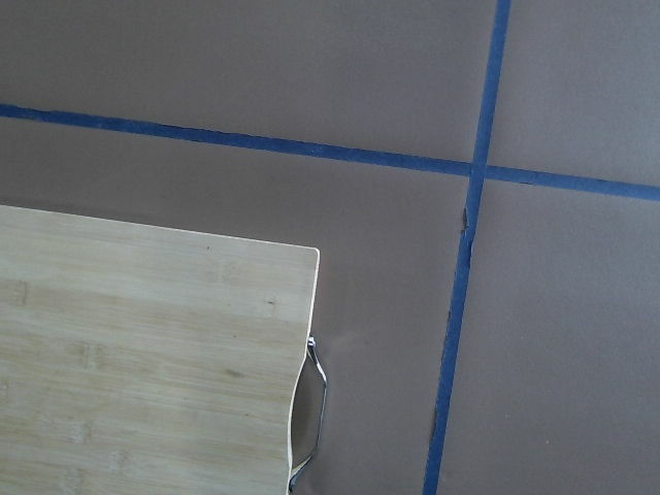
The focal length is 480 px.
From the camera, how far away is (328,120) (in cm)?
36.3

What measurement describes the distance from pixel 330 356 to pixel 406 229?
112 millimetres

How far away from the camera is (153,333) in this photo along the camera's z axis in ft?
1.162

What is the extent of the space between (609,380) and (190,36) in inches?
16.16

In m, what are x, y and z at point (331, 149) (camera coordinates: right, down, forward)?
(0.000, -0.074, 0.363)

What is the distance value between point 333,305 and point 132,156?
0.637ft

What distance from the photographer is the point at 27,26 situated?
1.225 ft

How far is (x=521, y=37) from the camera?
35.5cm

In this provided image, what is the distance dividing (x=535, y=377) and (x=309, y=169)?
231 mm

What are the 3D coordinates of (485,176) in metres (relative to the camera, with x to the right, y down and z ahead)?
(0.115, -0.052, 0.357)

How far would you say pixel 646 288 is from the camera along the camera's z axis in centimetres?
35.2

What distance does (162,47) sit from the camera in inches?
14.52

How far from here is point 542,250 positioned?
1.165 ft

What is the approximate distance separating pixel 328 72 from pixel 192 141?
117 mm

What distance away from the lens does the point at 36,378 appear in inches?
14.07

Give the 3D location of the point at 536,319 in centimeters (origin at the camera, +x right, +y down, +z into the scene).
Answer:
(15.3, 5.5, 35.6)

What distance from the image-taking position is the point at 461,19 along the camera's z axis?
357 millimetres

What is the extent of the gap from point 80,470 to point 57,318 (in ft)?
0.382
